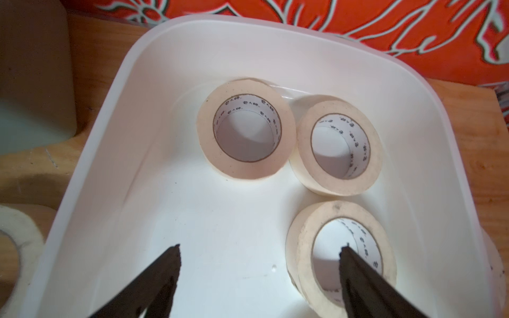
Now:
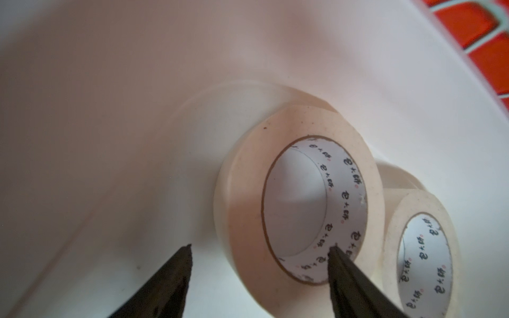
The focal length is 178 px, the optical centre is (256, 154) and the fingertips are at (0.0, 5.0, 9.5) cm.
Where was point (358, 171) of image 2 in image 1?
[269, 104]
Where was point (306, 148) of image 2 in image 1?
[245, 106]
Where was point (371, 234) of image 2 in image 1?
[286, 133]
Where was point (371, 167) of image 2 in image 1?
[279, 100]
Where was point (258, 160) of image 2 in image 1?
[208, 116]
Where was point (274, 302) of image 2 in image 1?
[231, 171]
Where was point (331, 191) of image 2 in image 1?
[271, 124]
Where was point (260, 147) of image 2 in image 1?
[207, 110]
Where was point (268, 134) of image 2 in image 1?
[209, 102]
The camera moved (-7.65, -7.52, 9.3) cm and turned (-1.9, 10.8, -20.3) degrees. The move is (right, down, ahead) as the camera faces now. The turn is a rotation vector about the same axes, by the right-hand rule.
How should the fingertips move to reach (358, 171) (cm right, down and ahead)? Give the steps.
Match in image 1: (269, 104)
Lens distortion: small
Without the rotation = (269, 104) rotated by (1.9, -10.8, 20.3) degrees = (254, 100)
Shift in x = 254 - 358 = -104 px
Pixels from centre = 254 - 256 = -2 px
Depth = (focal length × move right - pixels from centre × move ahead) / shift = (178 × (-7.65) - (-2) × 9.3) / (-104) = (-1361.7 - (-18.6)) / (-104) = -1343.1 / (-104) = 12.9 cm
Right of the camera = (x - centre x) × depth / focal length = (358 - 256) × 12.9 / 178 = 7.4 cm
Down from the camera = (y - centre y) × depth / focal length = (171 - 154) × 12.9 / 178 = 1.2 cm
Offset = (right, down, depth) - fingertips = (7.4, 1.2, 12.9) - (0.0, 5.0, 9.5) = (7.4, -3.8, 3.4) cm
If I closed now, would that point be between the fingertips? no
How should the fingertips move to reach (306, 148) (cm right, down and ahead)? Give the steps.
Match in image 1: (245, 106)
Lens distortion: small
Without the rotation = (245, 106) rotated by (1.9, -10.8, 20.3) degrees = (230, 92)
Shift in x = 230 - 306 = -76 px
Pixels from centre = 230 - 256 = -26 px
Depth = (focal length × move right - pixels from centre × move ahead) / shift = (178 × (-7.65) - (-26) × 9.3) / (-76) = (-1361.7 - (-241.8)) / (-76) = -1119.9 / (-76) = 14.7 cm
Right of the camera = (x - centre x) × depth / focal length = (306 - 256) × 14.7 / 178 = 4.1 cm
Down from the camera = (y - centre y) × depth / focal length = (148 - 154) × 14.7 / 178 = -0.5 cm
Offset = (right, down, depth) - fingertips = (4.1, -0.5, 14.7) - (0.0, 5.0, 9.5) = (4.1, -5.5, 5.2) cm
If I closed now, would that point be between the fingertips? no
